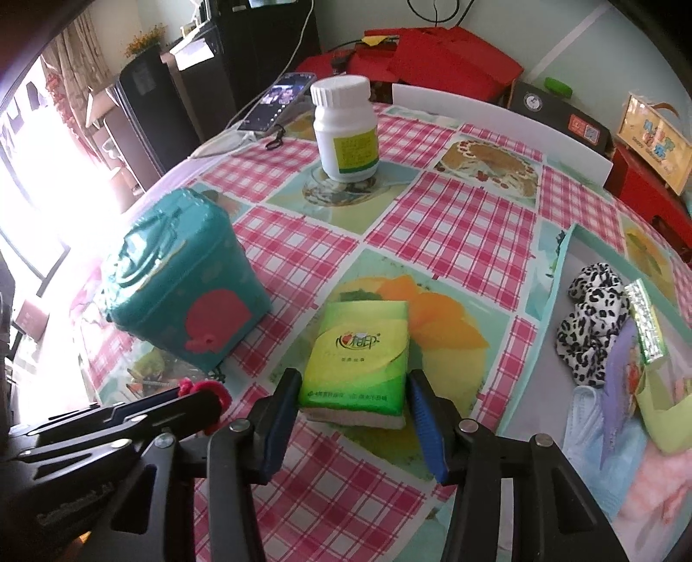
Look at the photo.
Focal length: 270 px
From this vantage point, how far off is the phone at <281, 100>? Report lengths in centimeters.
33.2

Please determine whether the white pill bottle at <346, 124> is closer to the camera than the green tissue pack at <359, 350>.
no

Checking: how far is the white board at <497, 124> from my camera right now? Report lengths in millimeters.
303

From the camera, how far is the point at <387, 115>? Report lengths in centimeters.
31.8

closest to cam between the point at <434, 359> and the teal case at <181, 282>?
teal case at <181, 282>

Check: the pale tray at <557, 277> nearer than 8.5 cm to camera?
no

